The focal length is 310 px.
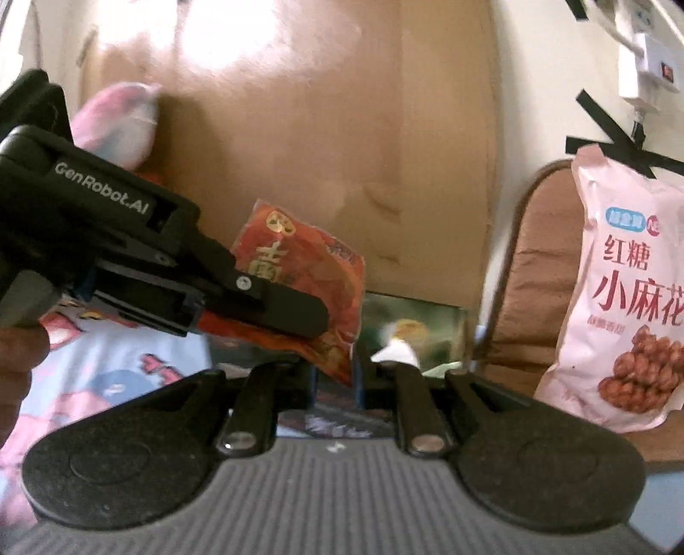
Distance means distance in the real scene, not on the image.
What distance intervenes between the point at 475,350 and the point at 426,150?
0.714 ft

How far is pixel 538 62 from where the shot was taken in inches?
8.11

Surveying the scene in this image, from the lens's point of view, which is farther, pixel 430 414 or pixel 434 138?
pixel 434 138

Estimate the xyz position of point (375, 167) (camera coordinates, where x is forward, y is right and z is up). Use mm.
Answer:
(288, 39, 100)

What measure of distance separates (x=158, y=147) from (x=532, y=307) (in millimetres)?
511

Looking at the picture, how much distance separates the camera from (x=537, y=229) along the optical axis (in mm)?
252

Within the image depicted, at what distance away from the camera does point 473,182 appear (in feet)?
0.845

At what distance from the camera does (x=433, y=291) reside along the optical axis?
325 mm

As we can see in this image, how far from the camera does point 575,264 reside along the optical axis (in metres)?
0.238

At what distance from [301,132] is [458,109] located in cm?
15.7

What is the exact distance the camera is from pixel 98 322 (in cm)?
36.1

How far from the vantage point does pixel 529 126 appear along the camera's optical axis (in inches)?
9.22

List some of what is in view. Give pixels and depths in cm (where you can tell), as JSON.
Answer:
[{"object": "red snack packet", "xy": [299, 265]}, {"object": "wooden wardrobe", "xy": [321, 128], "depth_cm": 29.3}, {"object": "brown chair", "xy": [543, 278], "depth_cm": 26.0}, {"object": "open foil-lined box", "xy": [428, 308], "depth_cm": 28.6}, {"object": "pink plush", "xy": [116, 120], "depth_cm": 28.5}]

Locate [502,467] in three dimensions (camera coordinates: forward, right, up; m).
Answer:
(0.044, 0.031, -0.035)

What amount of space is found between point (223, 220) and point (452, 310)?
0.288 metres

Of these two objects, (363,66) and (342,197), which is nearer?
(363,66)

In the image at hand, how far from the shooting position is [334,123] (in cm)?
28.5
